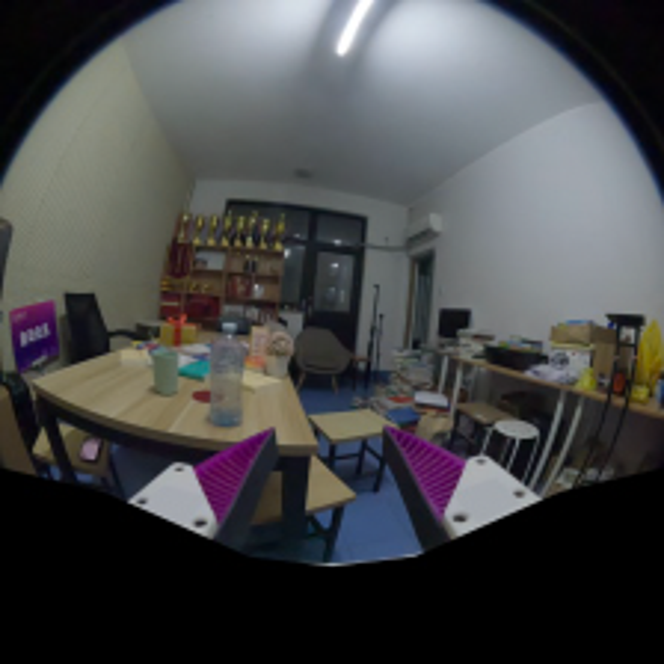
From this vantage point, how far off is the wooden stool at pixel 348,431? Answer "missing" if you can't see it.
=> It's roughly 120 centimetres from the lens.
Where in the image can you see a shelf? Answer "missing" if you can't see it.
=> 232,262
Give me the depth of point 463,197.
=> Approximately 264 centimetres.
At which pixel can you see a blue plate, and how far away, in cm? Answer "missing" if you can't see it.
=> missing
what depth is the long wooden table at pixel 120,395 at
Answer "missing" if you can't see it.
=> The long wooden table at pixel 120,395 sits about 46 centimetres away.
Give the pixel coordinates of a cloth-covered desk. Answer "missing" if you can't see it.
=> missing
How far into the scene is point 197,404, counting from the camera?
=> It's roughly 55 centimetres from the lens.
